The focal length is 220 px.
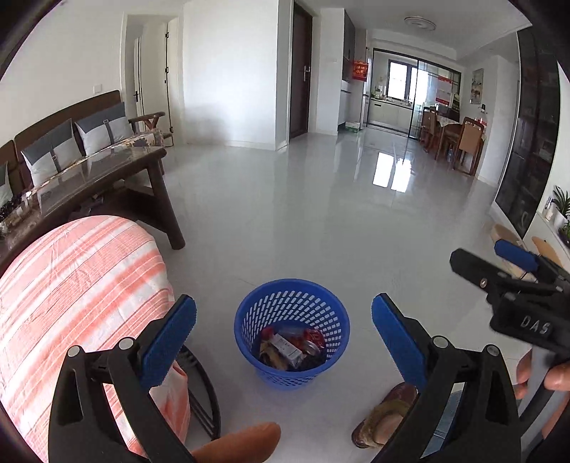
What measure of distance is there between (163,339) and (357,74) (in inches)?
188.44

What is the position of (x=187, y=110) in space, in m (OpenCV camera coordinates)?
(-1.351, -1.784, 2.467)

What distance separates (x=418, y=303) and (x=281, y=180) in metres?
1.339

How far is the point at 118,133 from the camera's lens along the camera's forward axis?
1.485 meters

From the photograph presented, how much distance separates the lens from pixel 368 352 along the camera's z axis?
2.124 ft

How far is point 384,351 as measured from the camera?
64.4cm

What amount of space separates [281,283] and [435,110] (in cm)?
451.2

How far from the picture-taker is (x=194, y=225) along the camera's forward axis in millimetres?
1195

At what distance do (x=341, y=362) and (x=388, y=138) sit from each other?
451.9 cm

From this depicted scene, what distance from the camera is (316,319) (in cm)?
60.1

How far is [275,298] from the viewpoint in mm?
583

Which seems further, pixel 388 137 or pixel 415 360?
pixel 388 137

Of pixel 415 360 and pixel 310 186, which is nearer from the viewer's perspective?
pixel 415 360

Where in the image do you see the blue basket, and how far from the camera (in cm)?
[249, 321], 54.0 cm

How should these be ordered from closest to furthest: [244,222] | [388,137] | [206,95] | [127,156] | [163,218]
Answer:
[127,156], [163,218], [244,222], [206,95], [388,137]

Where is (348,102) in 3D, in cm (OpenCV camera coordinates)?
(127.9, -268.5, 359.5)

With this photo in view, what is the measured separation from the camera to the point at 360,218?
132.1 centimetres

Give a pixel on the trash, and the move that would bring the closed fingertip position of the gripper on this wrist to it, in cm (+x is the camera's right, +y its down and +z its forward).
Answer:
(290, 347), offset (1.9, 27.7, 44.0)

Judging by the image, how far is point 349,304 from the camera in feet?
2.674
